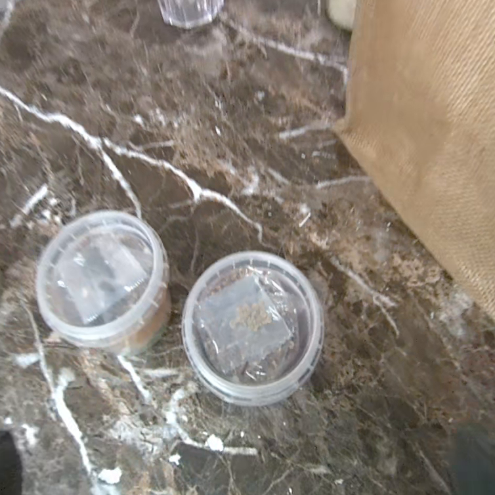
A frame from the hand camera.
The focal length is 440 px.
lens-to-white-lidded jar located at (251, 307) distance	8.7 in
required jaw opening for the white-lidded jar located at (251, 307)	2.7 in
